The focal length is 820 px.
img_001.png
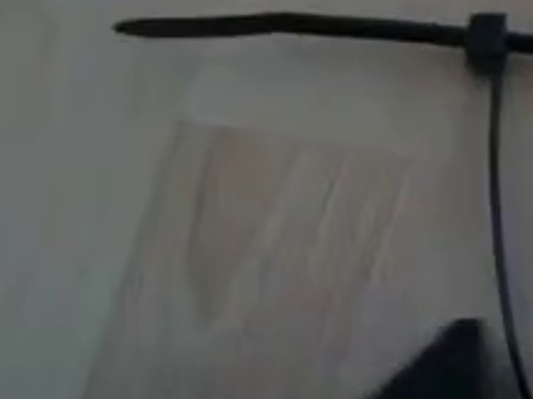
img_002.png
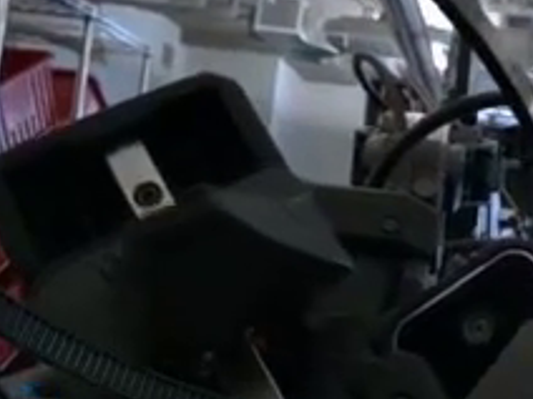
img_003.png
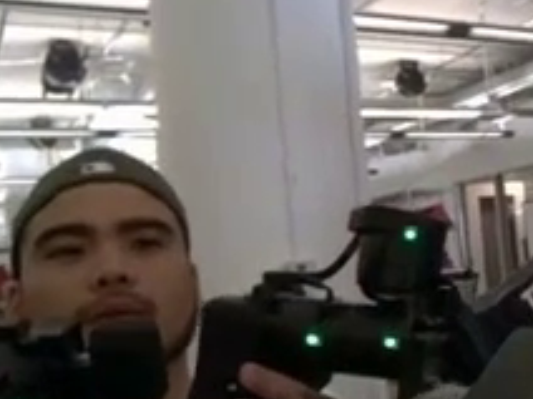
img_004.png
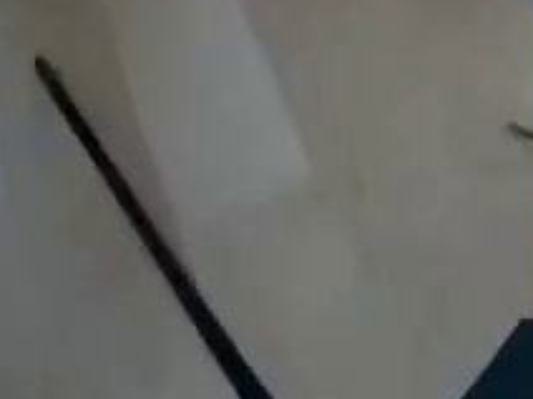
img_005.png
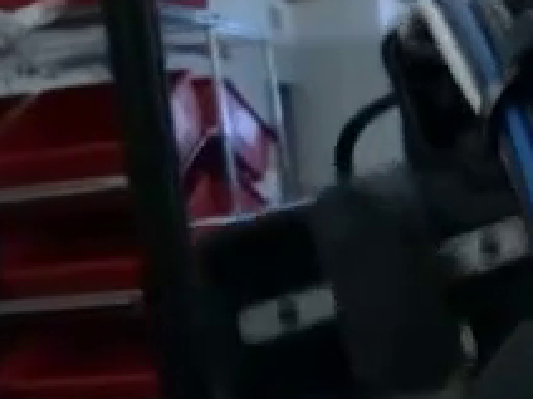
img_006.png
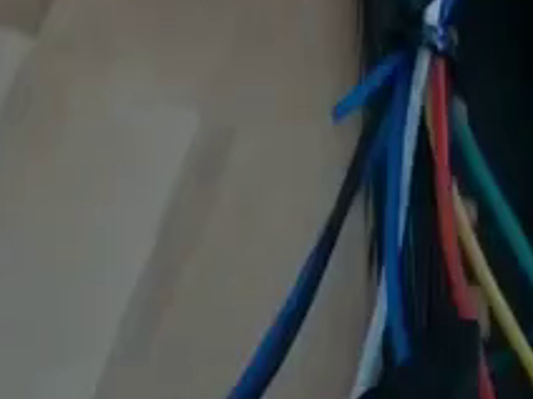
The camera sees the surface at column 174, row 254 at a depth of 19.1 cm.
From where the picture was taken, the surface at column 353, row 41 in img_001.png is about 11.2 cm away.
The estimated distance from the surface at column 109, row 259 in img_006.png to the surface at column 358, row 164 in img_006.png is 6.0 cm.
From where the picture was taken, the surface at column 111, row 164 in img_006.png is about 20.0 cm away.
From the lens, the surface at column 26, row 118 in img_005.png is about 253.4 cm away.
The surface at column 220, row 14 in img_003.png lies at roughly 282.3 cm from the camera.
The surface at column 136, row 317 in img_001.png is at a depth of 10.8 cm.
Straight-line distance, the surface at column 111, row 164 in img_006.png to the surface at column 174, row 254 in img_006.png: 2.7 cm.
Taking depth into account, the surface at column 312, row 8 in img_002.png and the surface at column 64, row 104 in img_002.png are 254.8 cm apart.
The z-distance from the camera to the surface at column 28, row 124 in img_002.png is 244.9 cm.
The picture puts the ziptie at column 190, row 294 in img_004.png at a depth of 24.3 cm.
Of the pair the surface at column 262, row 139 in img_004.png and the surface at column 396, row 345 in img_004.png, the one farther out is the surface at column 262, row 139 in img_004.png.
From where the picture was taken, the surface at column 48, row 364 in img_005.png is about 239.9 cm away.
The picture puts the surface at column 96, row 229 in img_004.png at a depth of 26.2 cm.
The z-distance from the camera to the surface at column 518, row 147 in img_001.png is 10.2 cm.
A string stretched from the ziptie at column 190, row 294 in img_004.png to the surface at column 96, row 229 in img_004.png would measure 3.8 cm.
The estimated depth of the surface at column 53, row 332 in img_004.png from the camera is 24.8 cm.
